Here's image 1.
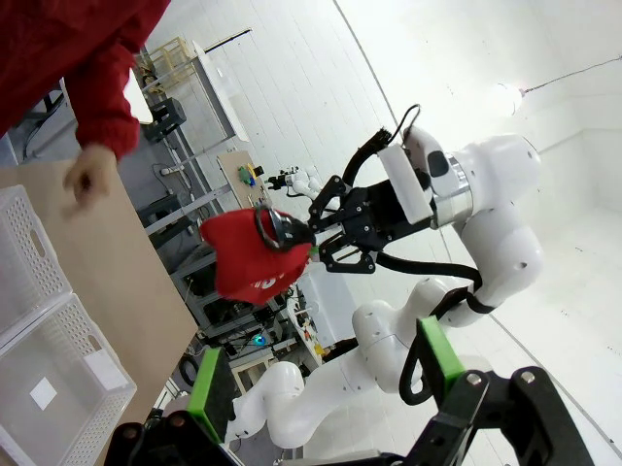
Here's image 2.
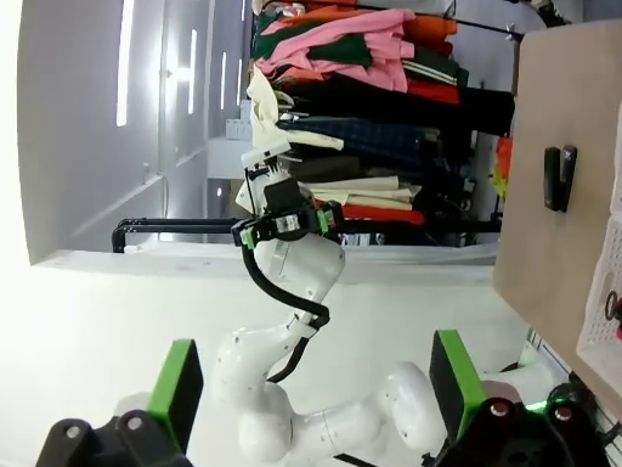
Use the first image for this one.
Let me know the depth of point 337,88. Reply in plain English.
Roughly 3.85 m from the viewpoint.
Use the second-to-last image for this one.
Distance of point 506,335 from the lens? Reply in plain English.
The camera is 3.20 m from point 506,335.
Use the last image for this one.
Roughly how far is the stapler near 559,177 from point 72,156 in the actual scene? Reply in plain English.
Estimated: 2.21 m.
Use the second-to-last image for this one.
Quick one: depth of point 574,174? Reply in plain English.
It's roughly 3.79 m from the lens.
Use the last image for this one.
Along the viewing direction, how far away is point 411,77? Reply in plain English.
Roughly 1.68 m from the viewpoint.
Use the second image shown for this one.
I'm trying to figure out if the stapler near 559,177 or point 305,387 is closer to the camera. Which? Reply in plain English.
Looks like the stapler near 559,177.
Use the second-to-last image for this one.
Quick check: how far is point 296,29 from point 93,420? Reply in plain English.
Somewhere around 4.27 m.
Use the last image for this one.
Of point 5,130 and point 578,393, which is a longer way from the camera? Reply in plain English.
Point 5,130 sits farther back.
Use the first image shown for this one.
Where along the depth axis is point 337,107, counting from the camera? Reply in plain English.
About 3.92 m from the camera.
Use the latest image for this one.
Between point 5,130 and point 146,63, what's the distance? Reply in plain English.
About 1.83 m.
